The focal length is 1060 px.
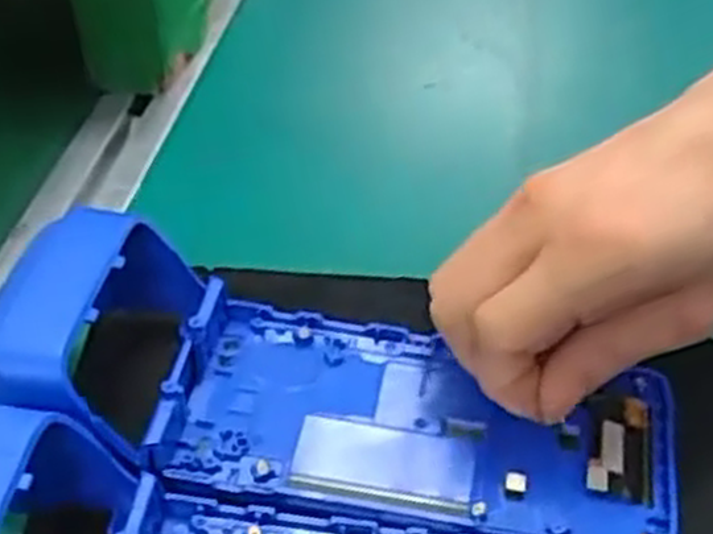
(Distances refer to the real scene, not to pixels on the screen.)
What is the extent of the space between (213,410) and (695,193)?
0.555 feet

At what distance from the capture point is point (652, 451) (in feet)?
1.148

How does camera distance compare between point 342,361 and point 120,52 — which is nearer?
point 342,361

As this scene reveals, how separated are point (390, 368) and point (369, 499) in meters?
0.059

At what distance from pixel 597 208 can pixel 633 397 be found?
86mm

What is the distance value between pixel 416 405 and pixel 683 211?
0.363 feet

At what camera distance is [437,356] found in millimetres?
374

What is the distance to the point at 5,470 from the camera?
0.911 feet

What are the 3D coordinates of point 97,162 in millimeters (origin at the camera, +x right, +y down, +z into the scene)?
(-118, -47, 492)

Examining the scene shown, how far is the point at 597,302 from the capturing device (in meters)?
0.310

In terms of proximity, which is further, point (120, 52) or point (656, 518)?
point (120, 52)

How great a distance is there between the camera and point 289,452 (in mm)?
342

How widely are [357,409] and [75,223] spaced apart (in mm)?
114

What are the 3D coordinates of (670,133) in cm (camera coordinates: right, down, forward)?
(9.8, -4.1, 33.2)

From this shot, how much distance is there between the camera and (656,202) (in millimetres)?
310

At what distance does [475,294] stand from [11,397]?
146mm

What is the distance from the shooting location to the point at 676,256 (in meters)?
0.310

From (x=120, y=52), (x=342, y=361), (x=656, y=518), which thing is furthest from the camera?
(x=120, y=52)

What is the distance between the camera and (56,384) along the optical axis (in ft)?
1.024

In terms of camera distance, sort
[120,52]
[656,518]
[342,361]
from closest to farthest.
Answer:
[656,518]
[342,361]
[120,52]

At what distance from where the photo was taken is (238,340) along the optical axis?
37.8 cm

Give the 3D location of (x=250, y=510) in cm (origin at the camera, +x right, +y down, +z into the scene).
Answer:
(-3.3, 7.5, 32.0)
